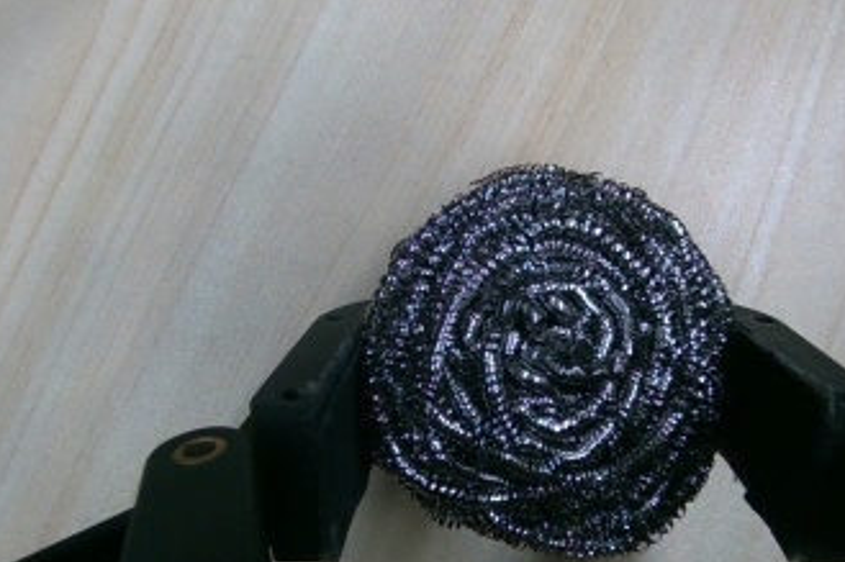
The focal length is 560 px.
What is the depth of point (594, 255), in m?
0.079
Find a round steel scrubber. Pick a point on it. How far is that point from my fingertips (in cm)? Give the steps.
Where the fingertips would meet: pixel (540, 342), depth ≈ 11.4 cm
Round steel scrubber: pixel (550, 311), depth ≈ 7.7 cm
Ahead = object depth − fingertip depth = 7.7 − 11.4 = -3.7 cm
Right of the fingertips ≈ -0.2 cm
Down from the fingertips ≈ -0.7 cm
Straight-line distance = √(ahead² + right² + down²) = √((-3.7)² + (-0.2)² + (-0.7)²) = 3.8 cm
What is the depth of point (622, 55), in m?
0.122
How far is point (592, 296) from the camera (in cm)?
7.8
